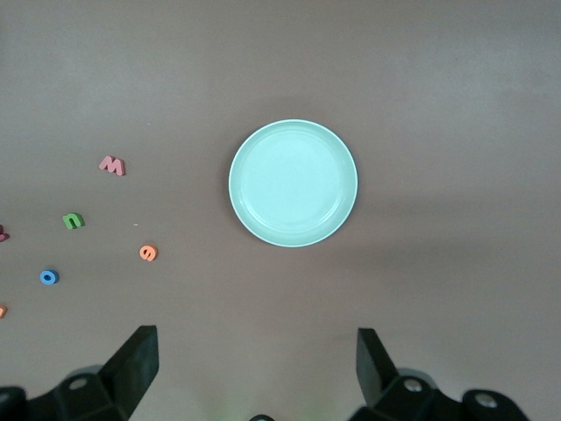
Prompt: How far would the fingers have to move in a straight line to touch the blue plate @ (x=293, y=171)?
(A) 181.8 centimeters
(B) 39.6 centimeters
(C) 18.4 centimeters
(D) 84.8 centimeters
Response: B

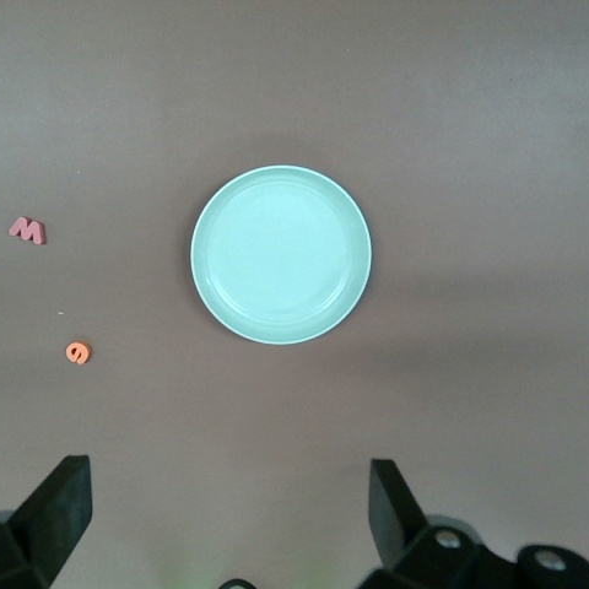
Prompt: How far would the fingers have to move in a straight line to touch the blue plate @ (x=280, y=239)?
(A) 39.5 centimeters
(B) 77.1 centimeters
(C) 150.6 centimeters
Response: A

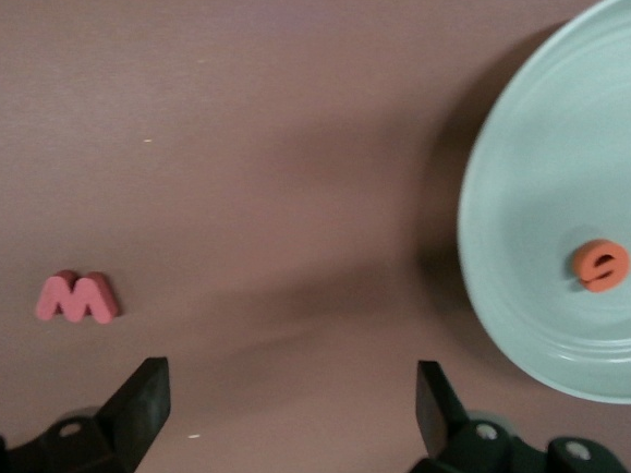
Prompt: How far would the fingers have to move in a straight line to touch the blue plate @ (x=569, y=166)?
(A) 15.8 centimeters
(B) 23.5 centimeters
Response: A

